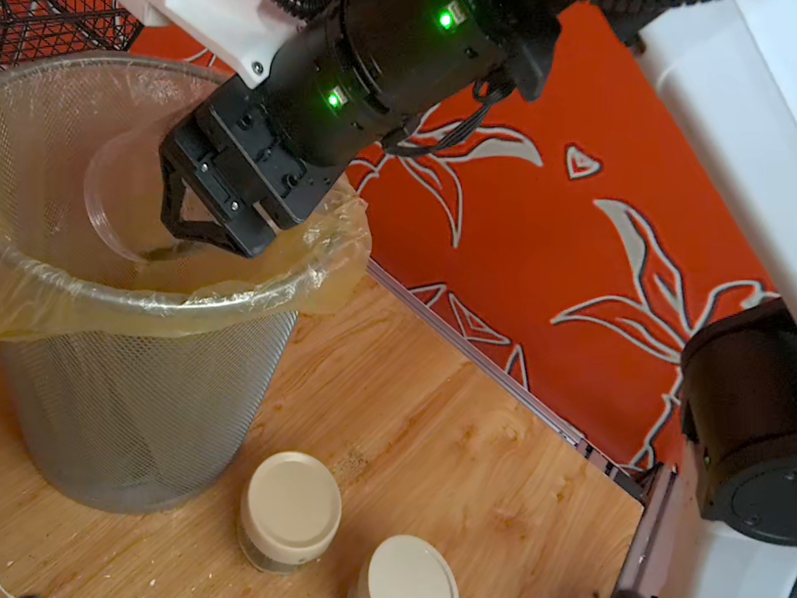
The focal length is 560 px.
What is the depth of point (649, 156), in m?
0.612
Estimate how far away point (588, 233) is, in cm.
68.6
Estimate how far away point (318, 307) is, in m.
0.365
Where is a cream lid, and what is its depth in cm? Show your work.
Pixel: (292, 494)
Opposite edges: (247, 489), (337, 527)
Apparent span = √((337 - 247)² + (527 - 489)²) = 98 px
Actual span ≈ 7.9 cm
Distance = focal length × actual span / apparent span = 560 × 7.9 / 98 = 45.1 cm
